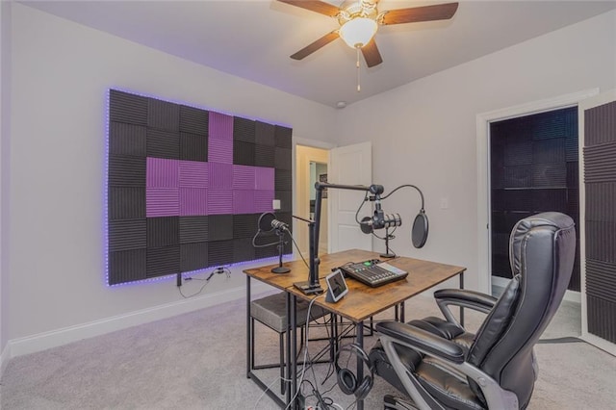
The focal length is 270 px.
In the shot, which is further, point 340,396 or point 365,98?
point 365,98

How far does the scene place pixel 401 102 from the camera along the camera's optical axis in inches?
145

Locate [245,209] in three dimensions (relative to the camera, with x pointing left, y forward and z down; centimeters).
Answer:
(79, 344, 6)

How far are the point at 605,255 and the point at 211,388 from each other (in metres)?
3.09

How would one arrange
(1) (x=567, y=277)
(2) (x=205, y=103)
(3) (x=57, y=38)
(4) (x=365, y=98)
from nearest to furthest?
(1) (x=567, y=277), (3) (x=57, y=38), (2) (x=205, y=103), (4) (x=365, y=98)

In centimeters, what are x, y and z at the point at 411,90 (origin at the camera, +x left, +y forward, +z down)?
(-137, 359, -151)

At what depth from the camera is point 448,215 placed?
3.29 metres

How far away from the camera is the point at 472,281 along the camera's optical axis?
10.1 ft

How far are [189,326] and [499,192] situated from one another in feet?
14.6

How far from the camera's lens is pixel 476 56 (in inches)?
117

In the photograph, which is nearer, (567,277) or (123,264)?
(567,277)

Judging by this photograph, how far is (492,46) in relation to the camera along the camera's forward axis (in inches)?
109

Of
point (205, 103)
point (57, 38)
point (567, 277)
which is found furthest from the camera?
point (205, 103)

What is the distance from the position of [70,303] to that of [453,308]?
3755mm

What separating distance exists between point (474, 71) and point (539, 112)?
2.69 feet

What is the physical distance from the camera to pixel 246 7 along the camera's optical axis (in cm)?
217

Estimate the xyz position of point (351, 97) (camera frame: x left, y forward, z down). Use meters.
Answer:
(-0.66, 4.09, -1.62)

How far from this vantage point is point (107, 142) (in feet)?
8.27

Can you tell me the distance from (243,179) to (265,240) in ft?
2.77

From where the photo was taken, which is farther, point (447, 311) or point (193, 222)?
point (193, 222)

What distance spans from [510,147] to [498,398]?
13.3 ft

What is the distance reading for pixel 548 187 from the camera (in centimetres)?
357

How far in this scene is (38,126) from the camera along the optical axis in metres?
2.23
